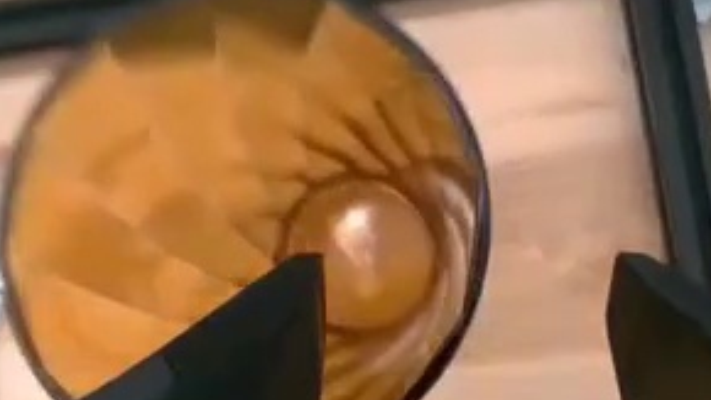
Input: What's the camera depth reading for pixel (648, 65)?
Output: 27.5 centimetres
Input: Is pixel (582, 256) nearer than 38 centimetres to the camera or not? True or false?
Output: True
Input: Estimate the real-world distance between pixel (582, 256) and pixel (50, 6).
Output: 22.7 centimetres
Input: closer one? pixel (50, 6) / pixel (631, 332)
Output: Pixel (631, 332)
